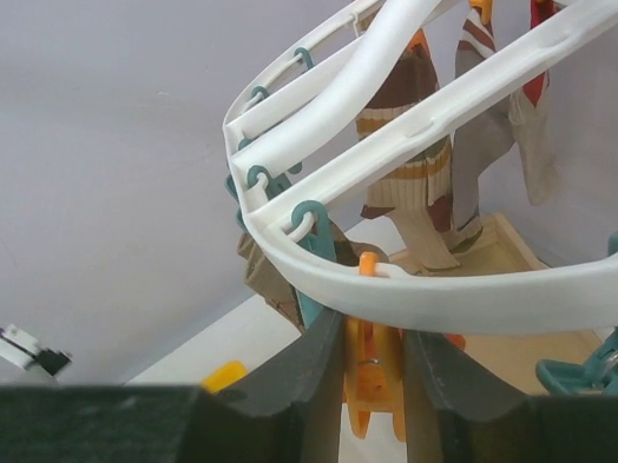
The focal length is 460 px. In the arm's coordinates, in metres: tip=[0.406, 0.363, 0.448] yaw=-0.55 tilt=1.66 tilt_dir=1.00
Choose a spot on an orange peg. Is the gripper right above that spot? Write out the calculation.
Orange peg: at (375, 376)
Going straight down, the gripper lands at: (372, 313)
Gap right in the picture ≈ 0.002 m
Gap up in the picture ≈ -0.024 m
Picture right, in the arm's axes = (cos(yaw), sin(yaw)) = (cos(-0.55), sin(-0.55)) = (0.853, -0.523)
Picture up, in the arm's axes = (-sin(yaw), cos(yaw)) = (0.523, 0.853)
Move = gap right * picture right + gap up * picture up = 0.002 * (0.853, -0.523) + (-0.024) * (0.523, 0.853) = (-0.011, -0.022) m
New position = tip + move = (0.406, 0.363) + (-0.011, -0.022) = (0.395, 0.341) m
Distance to move = sqrt((-0.011)^2 + (-0.022)^2) = 0.025 m
Lined up (within 0.02 m)? 0.025 >= 0.02, so no
